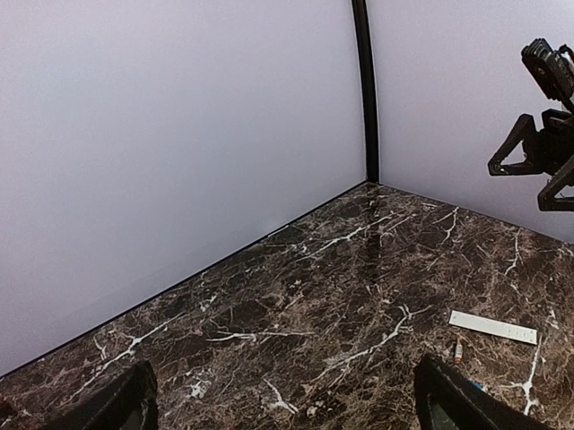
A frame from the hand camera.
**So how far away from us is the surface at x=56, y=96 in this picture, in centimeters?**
38.1 centimeters.

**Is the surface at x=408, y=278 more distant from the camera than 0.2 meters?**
Yes.

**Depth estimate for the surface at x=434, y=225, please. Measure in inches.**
25.4 inches.

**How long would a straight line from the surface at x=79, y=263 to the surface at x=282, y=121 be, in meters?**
0.530 meters.

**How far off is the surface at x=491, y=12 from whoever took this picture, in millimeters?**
474 millimeters.

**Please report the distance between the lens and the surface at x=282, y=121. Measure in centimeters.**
69.3 centimeters.

